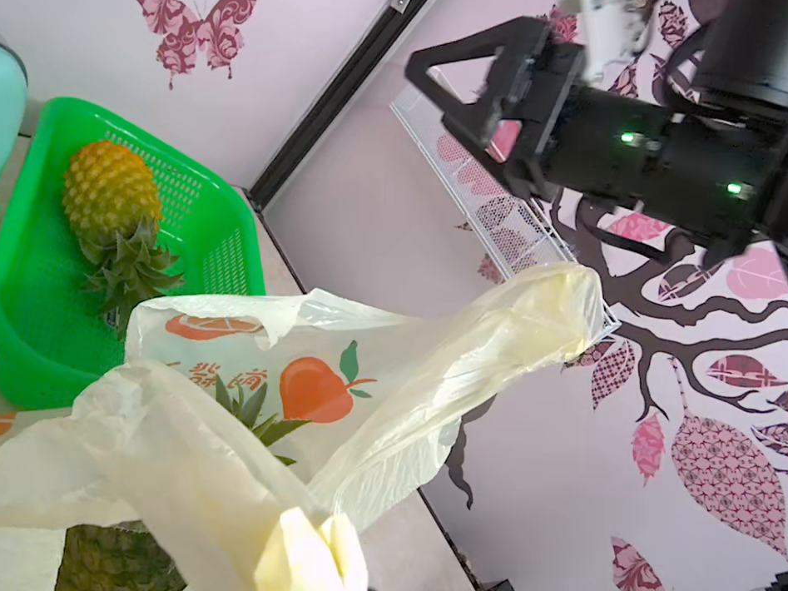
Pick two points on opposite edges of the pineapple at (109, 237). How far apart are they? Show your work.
Real span ≈ 8.5 cm
Edge pixels: (80, 247), (161, 222)
Apparent span = √((161 − 80)² + (247 − 222)²) = 85 px
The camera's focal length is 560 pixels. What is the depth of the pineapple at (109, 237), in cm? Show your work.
Distance from the camera = focal length × real span ÷ apparent span = 560 × 8.5 ÷ 85 = 56.0 cm
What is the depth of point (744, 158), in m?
0.30
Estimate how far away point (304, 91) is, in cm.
93.4
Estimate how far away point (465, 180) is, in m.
0.83
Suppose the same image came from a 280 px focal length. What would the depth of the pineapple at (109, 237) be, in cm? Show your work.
Distance from the camera = focal length × real span ÷ apparent span = 280 × 8.5 ÷ 85 = 28.0 cm
